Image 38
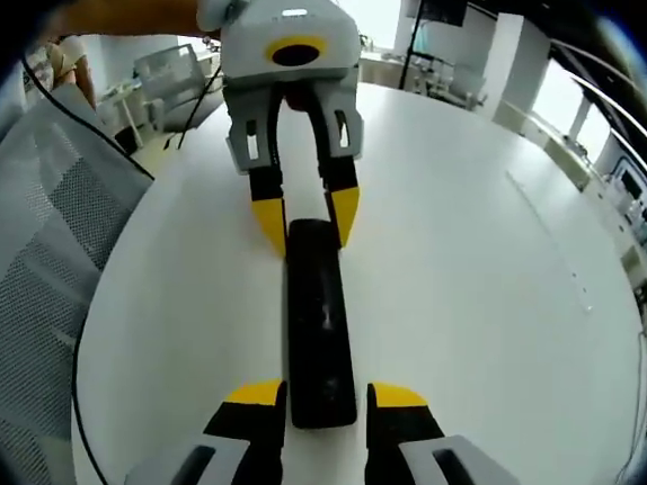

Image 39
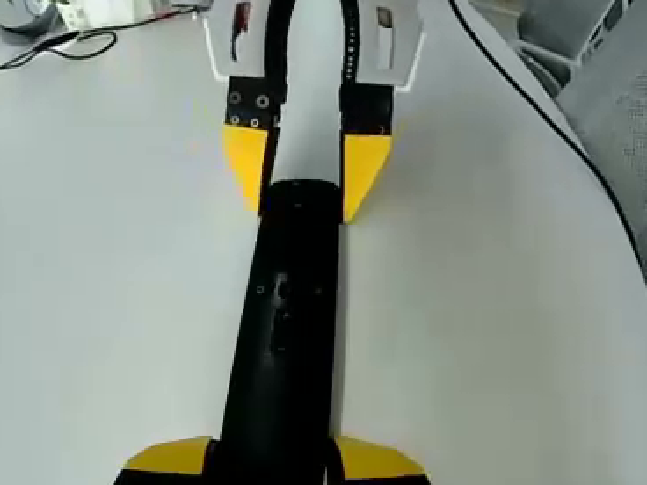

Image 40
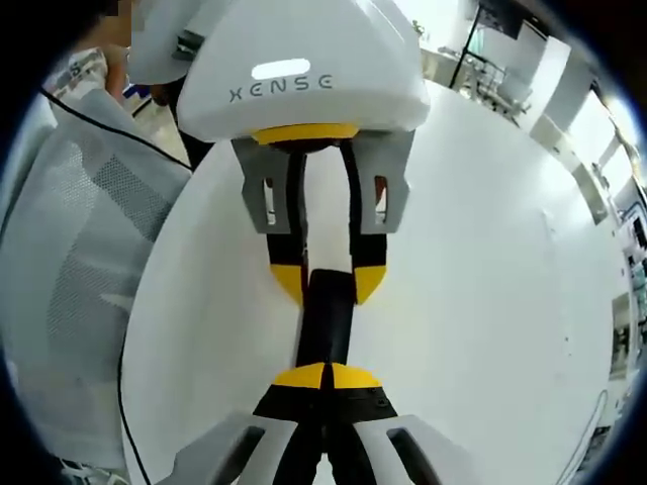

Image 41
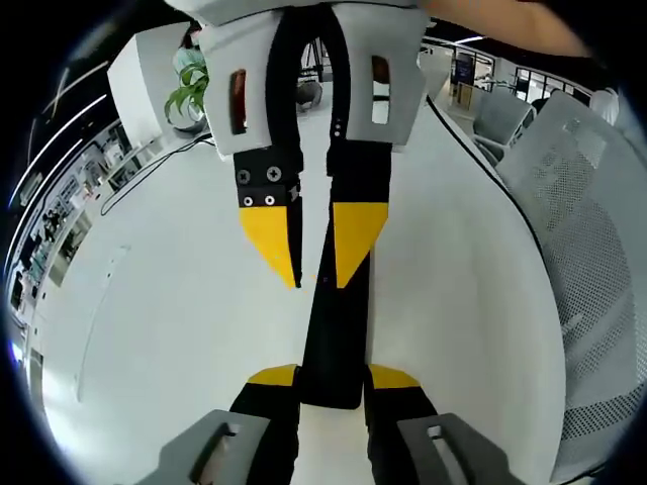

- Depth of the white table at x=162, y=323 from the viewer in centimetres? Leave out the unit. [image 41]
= 15.1
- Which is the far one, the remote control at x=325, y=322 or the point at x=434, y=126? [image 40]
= point at x=434, y=126
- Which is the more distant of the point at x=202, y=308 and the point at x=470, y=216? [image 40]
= point at x=470, y=216
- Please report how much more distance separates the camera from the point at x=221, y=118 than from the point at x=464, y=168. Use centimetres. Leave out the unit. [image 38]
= 6.0
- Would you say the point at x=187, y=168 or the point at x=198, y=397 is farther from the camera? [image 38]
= point at x=187, y=168
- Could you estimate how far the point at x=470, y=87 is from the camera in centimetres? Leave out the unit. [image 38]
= 203.2
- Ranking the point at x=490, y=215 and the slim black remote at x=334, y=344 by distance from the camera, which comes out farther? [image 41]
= point at x=490, y=215
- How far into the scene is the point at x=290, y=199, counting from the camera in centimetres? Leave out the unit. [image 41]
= 7.8
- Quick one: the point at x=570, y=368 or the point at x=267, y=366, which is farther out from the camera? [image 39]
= point at x=570, y=368
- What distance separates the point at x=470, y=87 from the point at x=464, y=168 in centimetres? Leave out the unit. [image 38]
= 295.5
